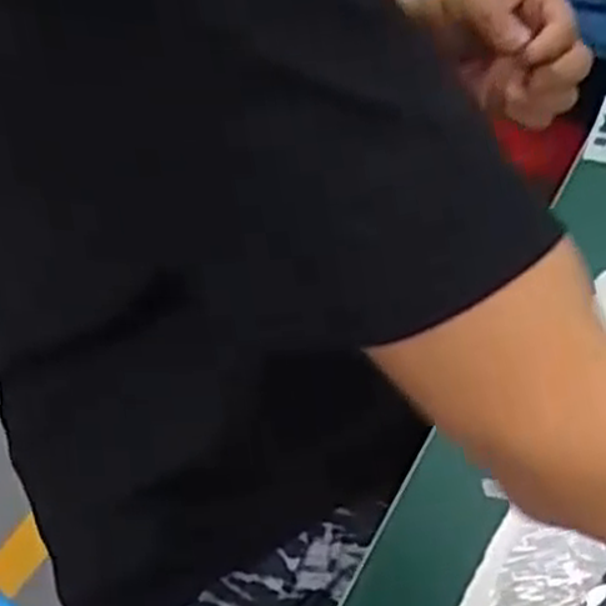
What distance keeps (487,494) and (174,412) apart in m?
0.24

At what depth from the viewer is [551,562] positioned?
0.42m

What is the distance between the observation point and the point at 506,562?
0.43 meters

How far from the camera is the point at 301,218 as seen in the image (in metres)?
0.48

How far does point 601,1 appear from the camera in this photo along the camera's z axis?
1025 millimetres

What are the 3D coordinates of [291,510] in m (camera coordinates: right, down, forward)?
(-0.007, 0.141, 0.645)

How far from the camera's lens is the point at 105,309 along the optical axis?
0.57 meters

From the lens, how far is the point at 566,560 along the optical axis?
41.3 centimetres

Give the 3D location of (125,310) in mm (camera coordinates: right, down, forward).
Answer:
(-100, 6, 571)

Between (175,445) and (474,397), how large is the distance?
36.4 cm

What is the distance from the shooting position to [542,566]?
16.41 inches

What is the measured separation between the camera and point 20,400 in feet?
2.07

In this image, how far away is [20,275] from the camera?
0.57 m

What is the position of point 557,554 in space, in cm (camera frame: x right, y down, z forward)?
(11.6, 11.4, 41.7)
